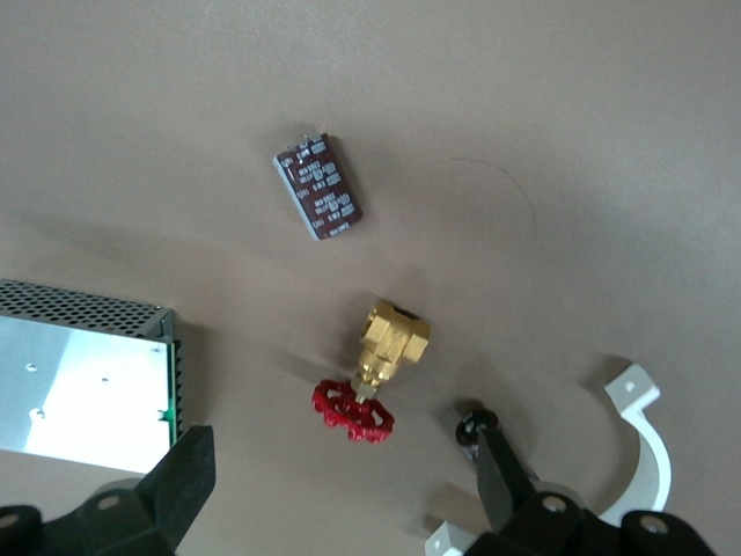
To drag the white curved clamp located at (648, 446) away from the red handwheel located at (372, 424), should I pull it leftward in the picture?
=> No.
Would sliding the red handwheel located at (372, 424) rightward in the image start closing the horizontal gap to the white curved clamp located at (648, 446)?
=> Yes.
